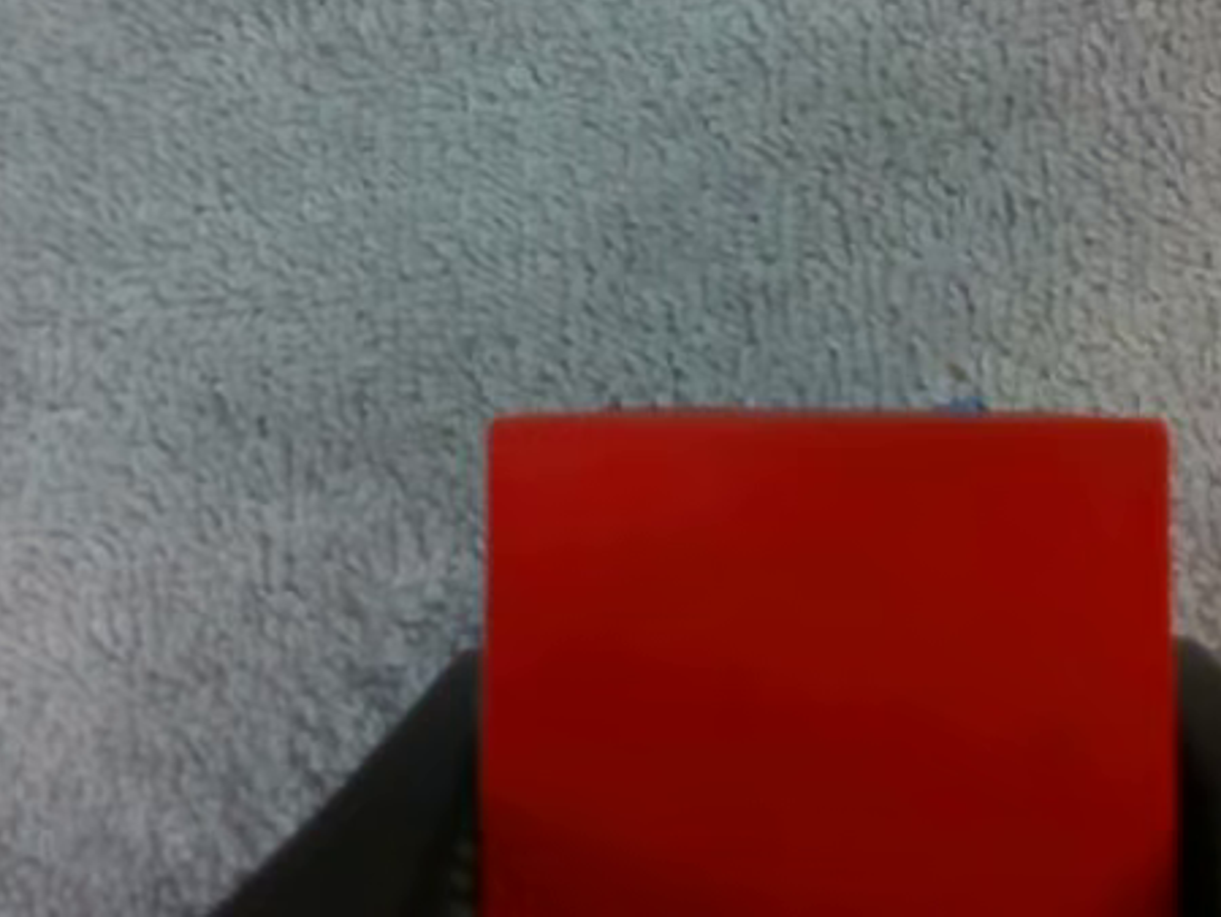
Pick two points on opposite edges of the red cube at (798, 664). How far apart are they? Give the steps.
Physical size ≈ 3.8 cm
Edges: (484, 664), (1173, 664)
Apparent size = 1173 - 484 = 689 px
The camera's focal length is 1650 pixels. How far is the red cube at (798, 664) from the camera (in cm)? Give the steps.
Depth = focal length * physical size / apparent size = 1650 * 3.8 / 689 = 9.1 cm
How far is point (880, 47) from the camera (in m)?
0.18
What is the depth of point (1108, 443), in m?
0.09
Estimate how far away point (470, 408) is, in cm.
17.7
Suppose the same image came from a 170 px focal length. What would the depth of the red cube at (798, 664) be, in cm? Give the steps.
Depth = focal length * physical size / apparent size = 170 * 3.8 / 689 = 0.9 cm
